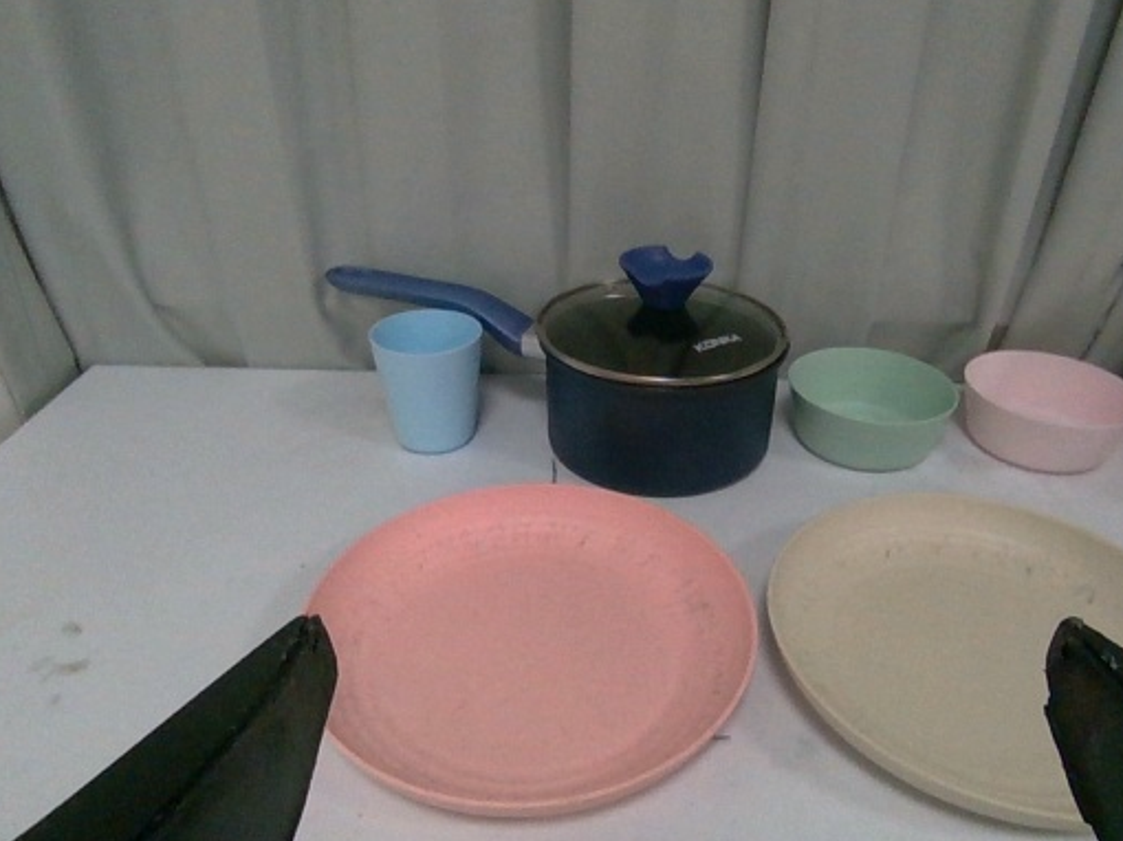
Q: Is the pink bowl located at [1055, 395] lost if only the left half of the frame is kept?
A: yes
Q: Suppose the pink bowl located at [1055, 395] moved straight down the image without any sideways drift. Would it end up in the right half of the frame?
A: yes
